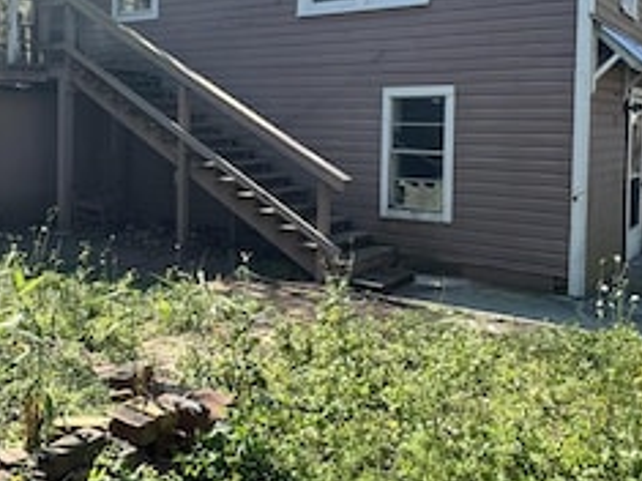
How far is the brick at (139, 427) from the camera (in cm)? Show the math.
Endpoints: (109, 424), (175, 424)
Real size: about 29.1 cm
Size in the image = 175 - 109 = 66 px
Focal length: about 760 px
Distance = focal length * real size / size in the image = 760 * 29.1 / 66 = 335.1 cm
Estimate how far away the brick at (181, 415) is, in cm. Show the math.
Endpoints: (158, 408), (210, 408)
Real size: about 24.2 cm
Size in the image = 210 - 158 = 52 px
Distance = focal length * real size / size in the image = 760 * 24.2 / 52 = 353.7 cm
